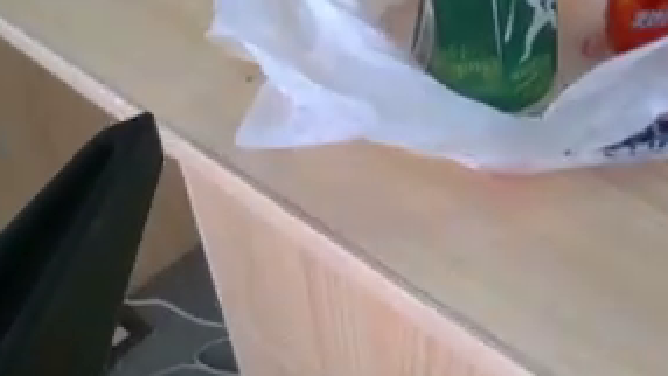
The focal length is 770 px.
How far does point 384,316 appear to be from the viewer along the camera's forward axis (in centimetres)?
34.0

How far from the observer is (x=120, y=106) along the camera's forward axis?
42.2cm

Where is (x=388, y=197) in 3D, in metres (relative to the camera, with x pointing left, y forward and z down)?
(-0.026, 0.352, 0.005)

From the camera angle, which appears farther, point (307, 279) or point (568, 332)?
point (307, 279)

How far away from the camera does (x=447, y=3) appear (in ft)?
1.055

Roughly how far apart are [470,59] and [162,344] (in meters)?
1.250

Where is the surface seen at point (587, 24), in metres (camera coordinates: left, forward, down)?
(-0.143, 0.419, -0.092)

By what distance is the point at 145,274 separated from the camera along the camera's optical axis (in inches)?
60.38

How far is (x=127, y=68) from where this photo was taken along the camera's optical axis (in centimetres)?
44.1

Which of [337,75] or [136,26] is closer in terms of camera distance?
[337,75]

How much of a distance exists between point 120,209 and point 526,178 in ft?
0.879

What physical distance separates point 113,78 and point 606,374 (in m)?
0.301

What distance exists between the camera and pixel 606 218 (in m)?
0.328

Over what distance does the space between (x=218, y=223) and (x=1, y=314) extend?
336 mm

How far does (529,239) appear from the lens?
1.067 ft

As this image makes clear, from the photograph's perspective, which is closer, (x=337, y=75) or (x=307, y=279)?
(x=337, y=75)

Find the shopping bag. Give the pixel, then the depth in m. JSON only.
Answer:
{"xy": [337, 5], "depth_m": 0.337}

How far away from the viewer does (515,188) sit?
13.64 inches
